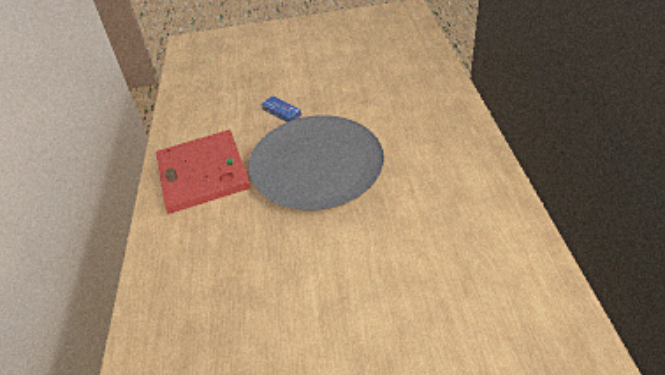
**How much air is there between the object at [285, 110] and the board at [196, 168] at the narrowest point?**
about 9.6 cm

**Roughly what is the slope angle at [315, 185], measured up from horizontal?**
about 0 degrees

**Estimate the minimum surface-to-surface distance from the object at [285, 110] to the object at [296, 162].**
about 1.6 cm

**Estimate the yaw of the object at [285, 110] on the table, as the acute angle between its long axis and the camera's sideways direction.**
about 41 degrees

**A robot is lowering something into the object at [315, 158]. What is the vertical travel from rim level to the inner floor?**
about 1.8 cm

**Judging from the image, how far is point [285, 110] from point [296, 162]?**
about 14.9 cm

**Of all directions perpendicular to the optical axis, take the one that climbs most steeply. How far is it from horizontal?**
about 43 degrees

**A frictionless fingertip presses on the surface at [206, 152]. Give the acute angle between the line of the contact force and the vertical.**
about 0 degrees

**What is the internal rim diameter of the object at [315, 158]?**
about 24.6 cm

